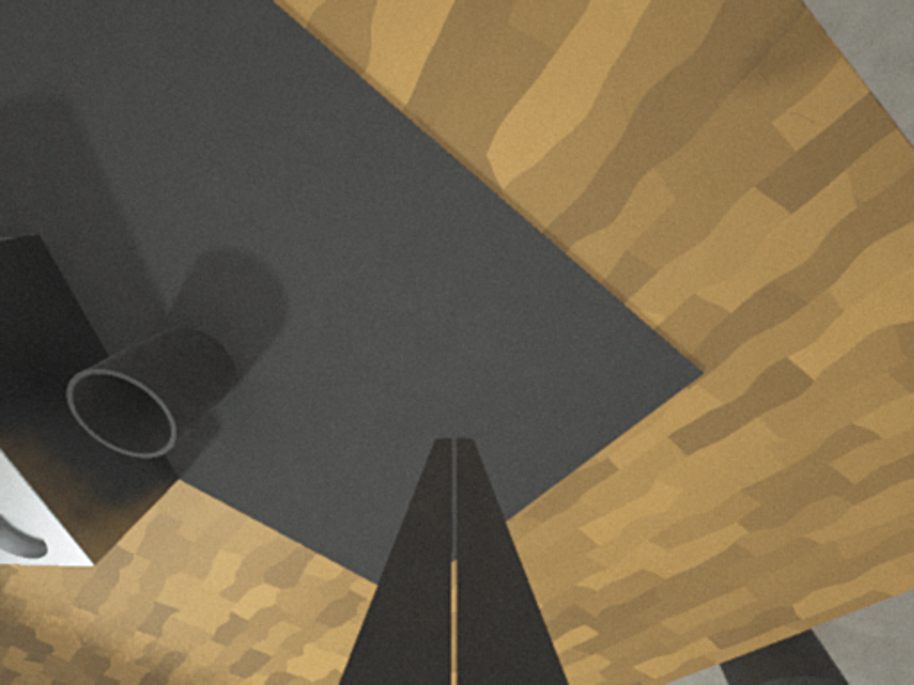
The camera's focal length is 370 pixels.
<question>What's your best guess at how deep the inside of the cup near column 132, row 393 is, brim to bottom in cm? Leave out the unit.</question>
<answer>5.1</answer>
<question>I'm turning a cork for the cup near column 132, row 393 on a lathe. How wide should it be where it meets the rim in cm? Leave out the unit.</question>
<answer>5.1</answer>
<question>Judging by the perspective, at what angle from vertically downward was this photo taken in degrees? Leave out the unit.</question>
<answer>27</answer>
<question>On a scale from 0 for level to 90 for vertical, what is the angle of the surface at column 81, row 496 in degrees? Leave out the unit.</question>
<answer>90</answer>
